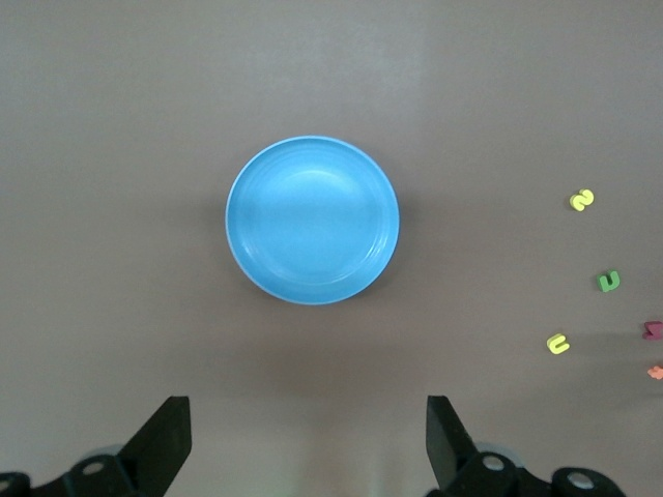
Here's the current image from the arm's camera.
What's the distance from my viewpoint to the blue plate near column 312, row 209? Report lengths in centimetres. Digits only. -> 47.2
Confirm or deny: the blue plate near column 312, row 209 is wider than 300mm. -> No.
